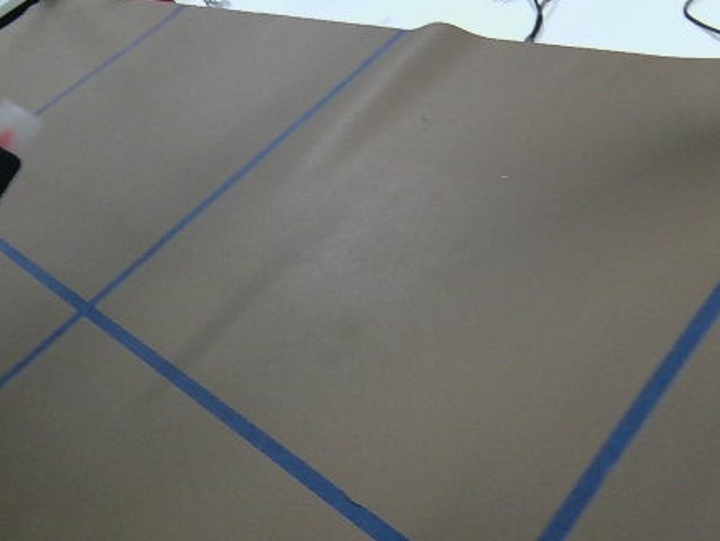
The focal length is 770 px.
As far as I can tell, pixel (450,347) is 45.1 cm from the camera.
From the viewpoint of this photo, pixel (695,128) is 50.9 cm away.
Of pixel (151,415) and pixel (284,53), the camera is closer to pixel (151,415).
Along the camera's viewing axis, pixel (136,516) is 44.0 cm out.
In camera coordinates, pixel (506,198) has a depth of 52.5 cm.
The real-world distance between pixel (506,198) and pixel (450,347) is approximately 12.9 cm.
The camera is separated from pixel (87,460) by 48.5 cm.
